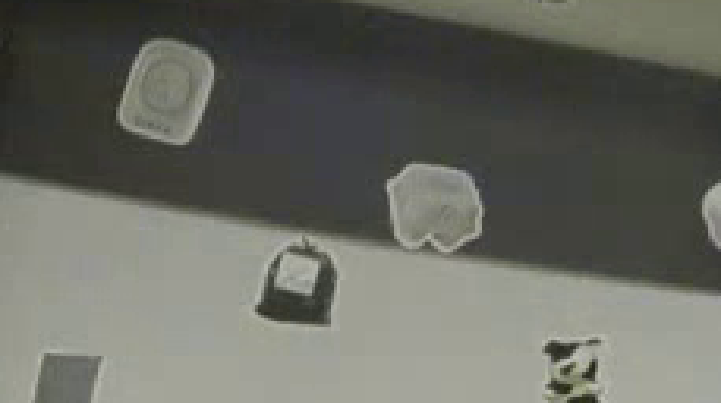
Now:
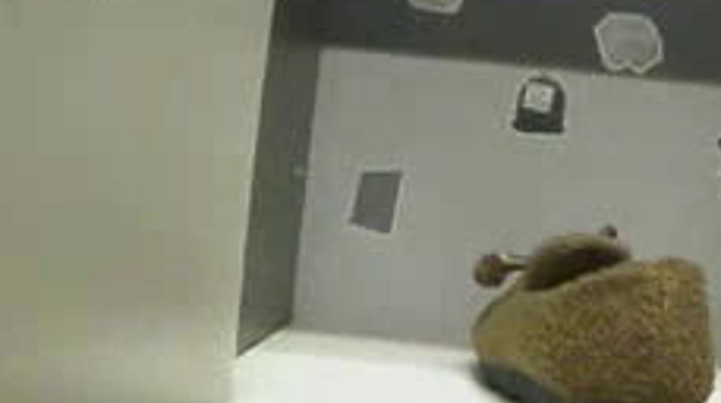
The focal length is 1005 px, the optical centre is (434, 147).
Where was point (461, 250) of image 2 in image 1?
out of view
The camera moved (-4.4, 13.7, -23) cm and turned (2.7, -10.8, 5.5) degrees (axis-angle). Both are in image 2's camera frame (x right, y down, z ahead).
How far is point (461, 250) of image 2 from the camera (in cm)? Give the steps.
Same point in image 1: out of view, so can't triangulate
Depth by eye ~ 72.8 cm
